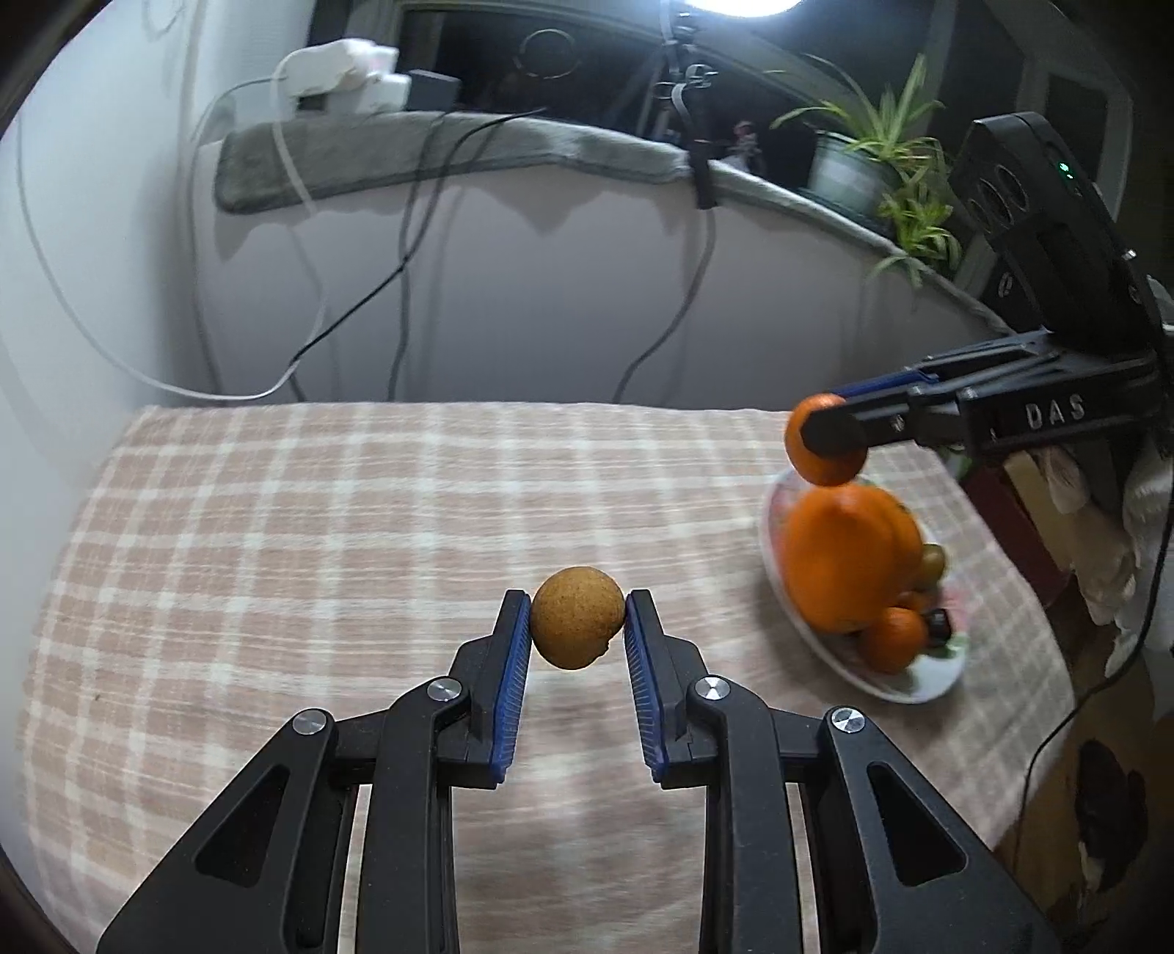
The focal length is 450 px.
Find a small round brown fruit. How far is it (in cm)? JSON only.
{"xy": [577, 614], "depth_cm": 10.8}
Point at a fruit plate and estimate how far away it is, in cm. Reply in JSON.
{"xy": [935, 671], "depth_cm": 18.6}
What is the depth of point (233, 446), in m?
0.229
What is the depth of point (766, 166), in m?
0.867
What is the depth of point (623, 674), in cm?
19.3
